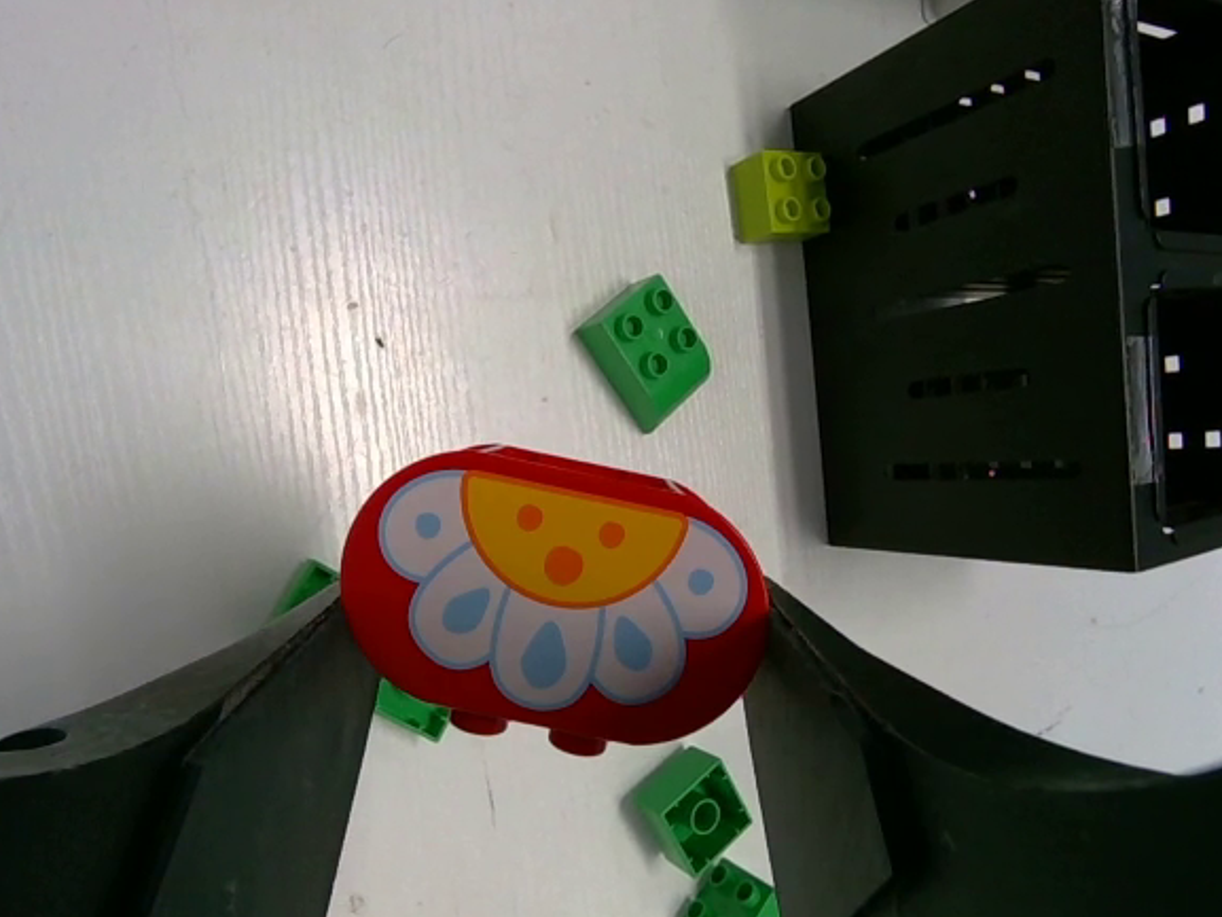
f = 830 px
- If I crop a thin strip at a time from the left side, which of the rounded red lego at pixel (568, 598) or the small green lego at pixel (776, 185) stays in the picture longer?
- The small green lego.
- Should I tell a person facing the camera to turn to their left from the small green lego at pixel (776, 185) to find the rounded red lego at pixel (568, 598)?
- No.
